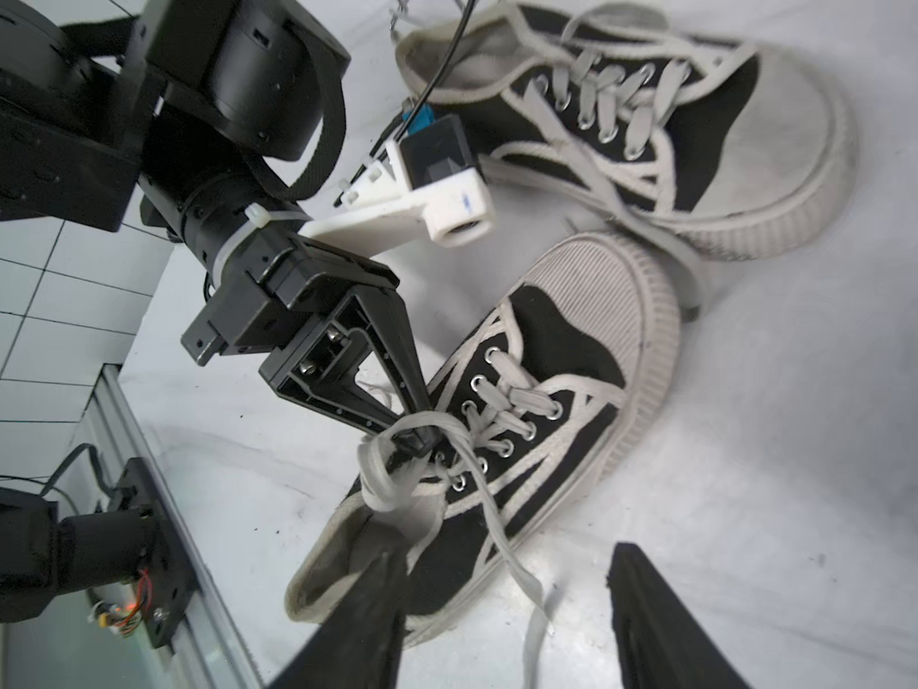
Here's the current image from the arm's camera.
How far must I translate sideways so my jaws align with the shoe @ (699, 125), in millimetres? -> 84 mm right.
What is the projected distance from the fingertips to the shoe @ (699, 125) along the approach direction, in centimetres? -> 14 cm.
